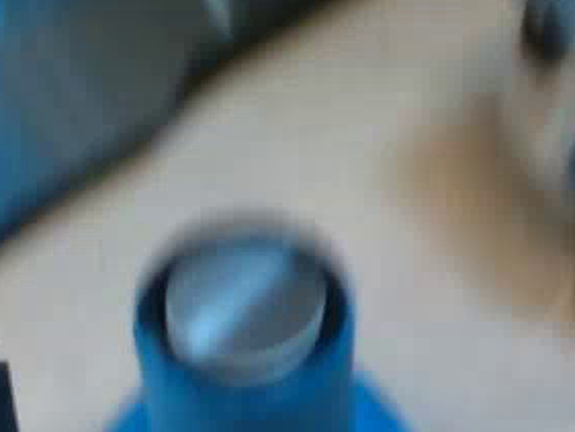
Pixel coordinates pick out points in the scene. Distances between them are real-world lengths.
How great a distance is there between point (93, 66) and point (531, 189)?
3.44 inches

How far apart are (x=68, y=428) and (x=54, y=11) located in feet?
0.226

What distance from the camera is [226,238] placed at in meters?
0.149

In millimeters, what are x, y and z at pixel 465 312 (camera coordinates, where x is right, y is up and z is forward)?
(32, -17, 223)

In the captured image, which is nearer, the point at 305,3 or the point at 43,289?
the point at 43,289

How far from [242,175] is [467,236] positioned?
4.5 centimetres

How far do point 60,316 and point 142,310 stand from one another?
3.22 inches

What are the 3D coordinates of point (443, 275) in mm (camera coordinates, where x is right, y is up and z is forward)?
(29, -11, 227)

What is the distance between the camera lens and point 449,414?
0.691 feet

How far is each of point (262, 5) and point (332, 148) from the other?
33 millimetres

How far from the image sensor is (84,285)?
227mm

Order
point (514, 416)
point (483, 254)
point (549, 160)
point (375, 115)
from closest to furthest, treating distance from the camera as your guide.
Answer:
1. point (549, 160)
2. point (514, 416)
3. point (483, 254)
4. point (375, 115)

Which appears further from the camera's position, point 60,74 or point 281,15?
point 281,15

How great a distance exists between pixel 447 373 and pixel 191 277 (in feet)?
0.270

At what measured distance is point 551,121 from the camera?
0.604ft

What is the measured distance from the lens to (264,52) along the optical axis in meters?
0.261

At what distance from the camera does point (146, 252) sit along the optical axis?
9.11 inches

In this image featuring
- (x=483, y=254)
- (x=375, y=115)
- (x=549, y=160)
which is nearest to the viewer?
(x=549, y=160)

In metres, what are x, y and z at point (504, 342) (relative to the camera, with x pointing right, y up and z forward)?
(0.038, -0.022, 0.219)

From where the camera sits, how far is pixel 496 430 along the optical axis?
209 millimetres

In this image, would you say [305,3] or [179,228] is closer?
[179,228]

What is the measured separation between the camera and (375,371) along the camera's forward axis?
0.216m

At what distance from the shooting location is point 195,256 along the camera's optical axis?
0.148m
